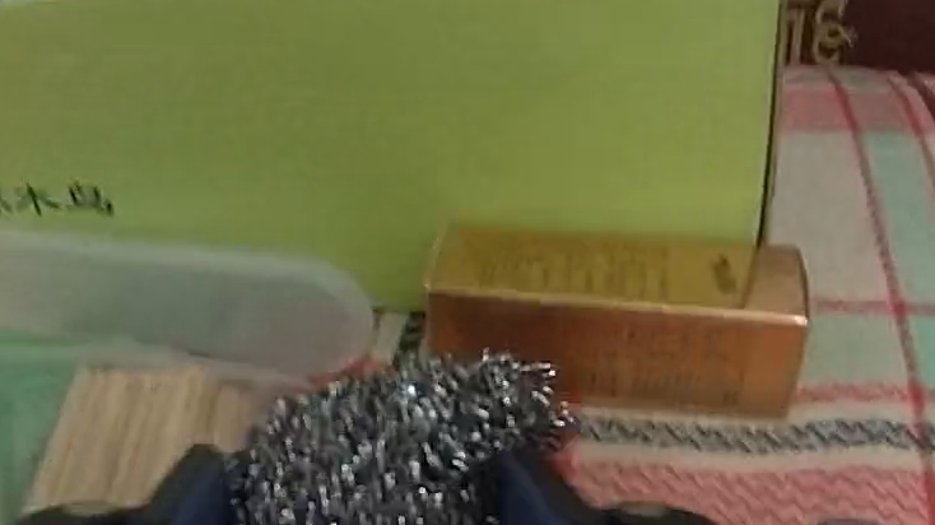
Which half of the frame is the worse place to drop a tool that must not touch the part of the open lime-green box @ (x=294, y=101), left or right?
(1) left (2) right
(1)
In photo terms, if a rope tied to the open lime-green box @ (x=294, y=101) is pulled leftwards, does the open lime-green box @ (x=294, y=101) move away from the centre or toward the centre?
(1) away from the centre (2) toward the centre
(1)
